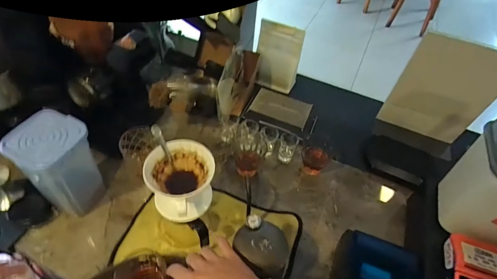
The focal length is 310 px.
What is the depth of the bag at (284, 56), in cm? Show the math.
Opposite edges: (284, 24), (270, 88)
Actual size ~ 19.0 cm
Size in the image = sqrt((284 - 270)**2 + (88 - 24)**2) = 66 px
Depth = focal length * actual size / size in the image = 310 * 19.0 / 66 = 89.2 cm
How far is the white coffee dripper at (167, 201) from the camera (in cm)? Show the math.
Opposite edges: (178, 139), (178, 222)
Actual size ~ 14.8 cm
Size in the image = 222 - 139 = 83 px
Depth = focal length * actual size / size in the image = 310 * 14.8 / 83 = 55.3 cm
